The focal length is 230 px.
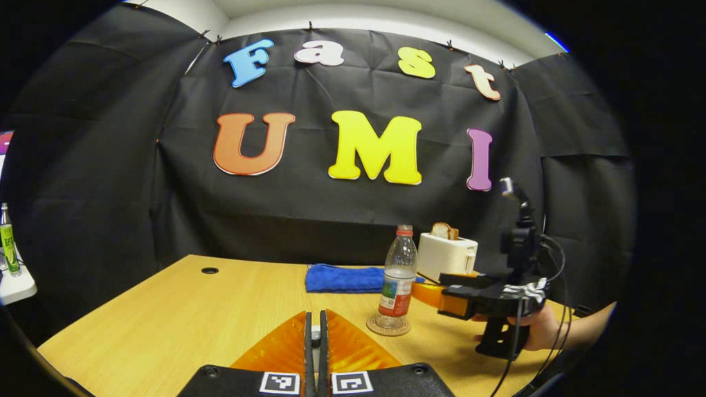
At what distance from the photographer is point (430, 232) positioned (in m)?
0.73

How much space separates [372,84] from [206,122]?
0.66 meters

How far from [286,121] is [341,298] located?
2.170ft

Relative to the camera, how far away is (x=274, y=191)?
649 mm

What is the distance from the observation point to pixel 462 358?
22.2 cm

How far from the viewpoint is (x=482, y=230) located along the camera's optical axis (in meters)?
0.77

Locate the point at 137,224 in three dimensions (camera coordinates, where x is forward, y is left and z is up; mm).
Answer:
(461, 719, -75)

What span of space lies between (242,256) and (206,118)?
614 millimetres

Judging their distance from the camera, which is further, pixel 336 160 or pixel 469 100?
pixel 469 100

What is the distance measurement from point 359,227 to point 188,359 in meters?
0.60

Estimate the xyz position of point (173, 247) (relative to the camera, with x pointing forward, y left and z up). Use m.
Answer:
(0.573, 0.642, -0.186)

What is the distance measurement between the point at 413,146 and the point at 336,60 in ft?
1.76

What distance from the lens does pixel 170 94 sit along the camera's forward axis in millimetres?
589

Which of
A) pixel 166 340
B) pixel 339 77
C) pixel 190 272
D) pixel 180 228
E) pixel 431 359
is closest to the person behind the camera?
pixel 166 340

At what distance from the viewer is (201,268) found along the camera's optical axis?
1.528 feet

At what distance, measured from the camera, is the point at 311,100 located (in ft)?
2.40

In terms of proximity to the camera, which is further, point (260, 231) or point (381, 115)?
point (381, 115)

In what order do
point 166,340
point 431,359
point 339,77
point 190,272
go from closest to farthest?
point 166,340 < point 431,359 < point 190,272 < point 339,77

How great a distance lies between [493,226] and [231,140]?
3.544 feet

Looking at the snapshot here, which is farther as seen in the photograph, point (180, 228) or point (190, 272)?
point (180, 228)

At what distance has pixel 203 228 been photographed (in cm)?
59.9

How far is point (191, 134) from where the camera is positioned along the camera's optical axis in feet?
2.04

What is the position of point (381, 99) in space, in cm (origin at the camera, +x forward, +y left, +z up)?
(75.2, -12.2, 42.5)
